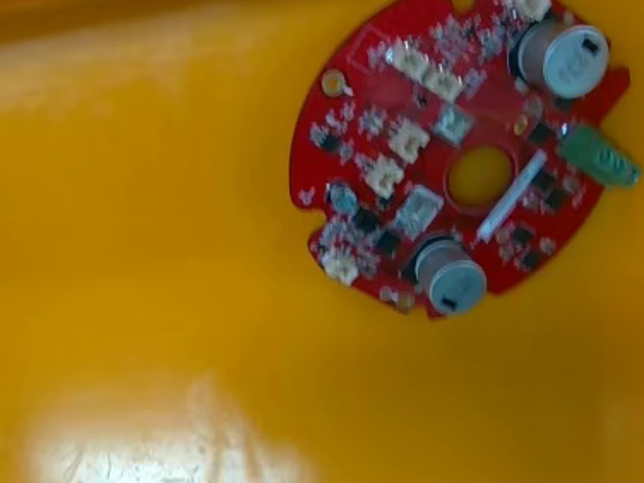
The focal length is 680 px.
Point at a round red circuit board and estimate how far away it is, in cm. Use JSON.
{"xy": [458, 148], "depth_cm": 18.0}
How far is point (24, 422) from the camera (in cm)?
23.4
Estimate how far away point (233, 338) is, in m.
0.217
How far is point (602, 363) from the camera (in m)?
0.215
